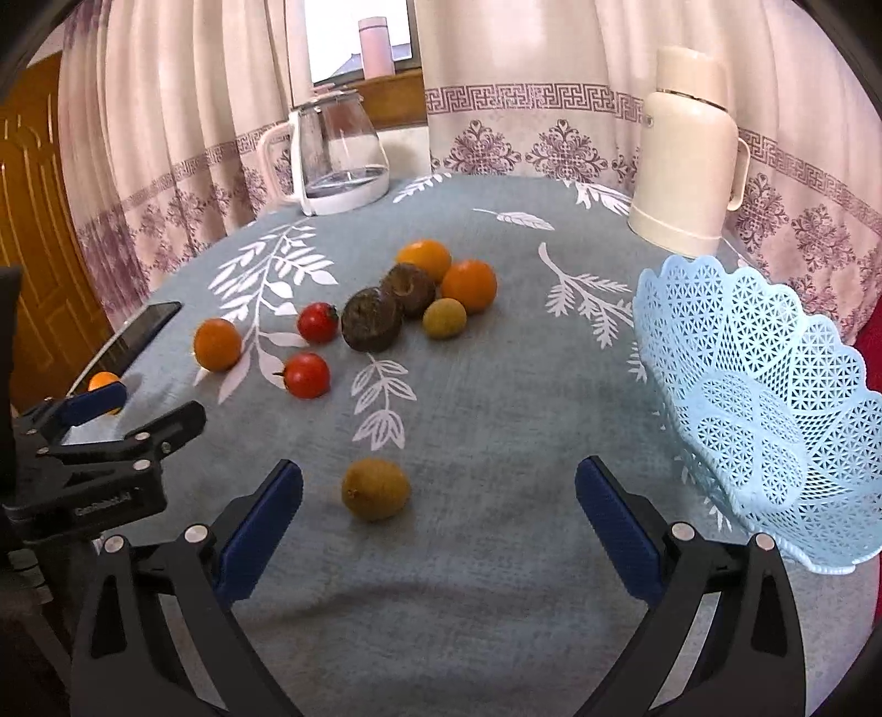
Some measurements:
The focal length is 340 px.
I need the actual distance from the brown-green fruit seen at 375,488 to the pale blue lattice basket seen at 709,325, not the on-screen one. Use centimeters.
Estimated: 22.9 cm.
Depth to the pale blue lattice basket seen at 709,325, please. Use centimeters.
Somewhere near 17.6 cm.
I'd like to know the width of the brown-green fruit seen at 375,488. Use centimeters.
Roughly 2.7 cm.
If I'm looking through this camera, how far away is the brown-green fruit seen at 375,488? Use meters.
Roughly 0.127 m from the viewpoint.
